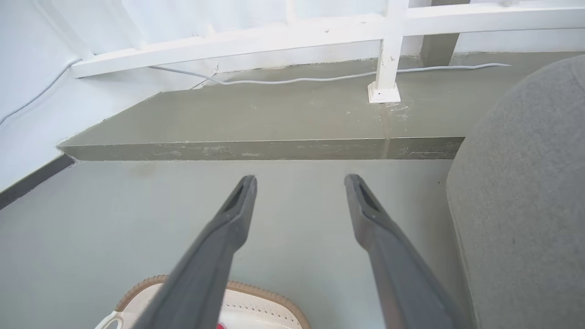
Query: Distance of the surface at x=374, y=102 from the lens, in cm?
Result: Roughly 55.8 centimeters.
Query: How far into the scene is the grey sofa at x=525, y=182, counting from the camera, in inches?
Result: 7.7 inches, roughly.
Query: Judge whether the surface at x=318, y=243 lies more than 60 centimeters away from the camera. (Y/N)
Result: N.
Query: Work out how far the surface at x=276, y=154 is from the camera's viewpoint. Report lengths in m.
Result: Its depth is about 0.579 meters.
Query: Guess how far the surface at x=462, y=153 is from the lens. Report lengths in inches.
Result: Roughly 12.5 inches.
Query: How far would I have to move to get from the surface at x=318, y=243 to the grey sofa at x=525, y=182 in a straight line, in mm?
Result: Around 326 millimeters, point to point.
